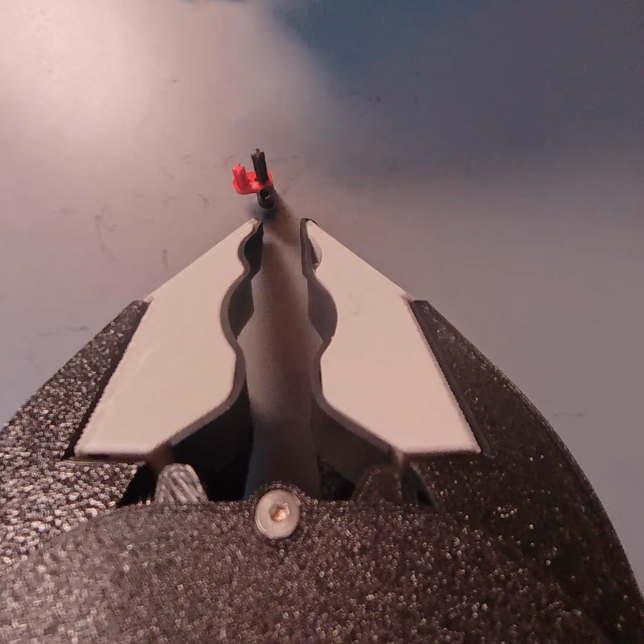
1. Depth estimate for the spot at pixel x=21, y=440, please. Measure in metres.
0.064 metres.
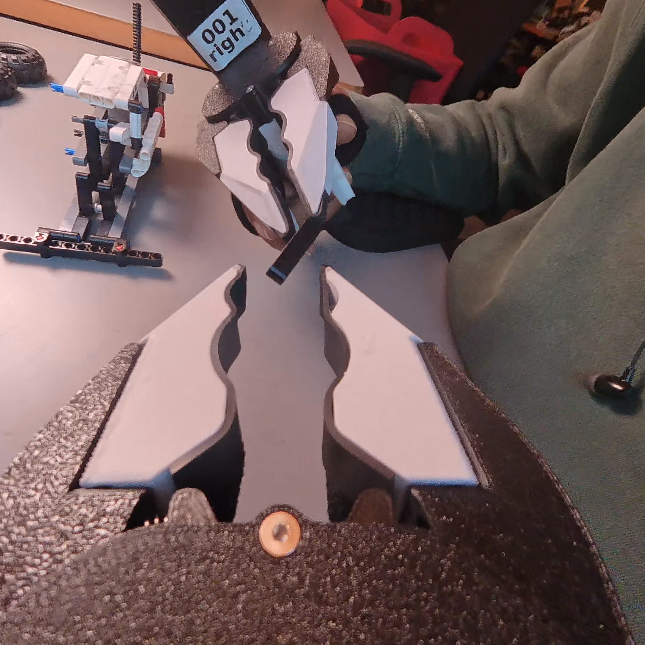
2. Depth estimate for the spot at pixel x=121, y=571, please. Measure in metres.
0.047 metres.
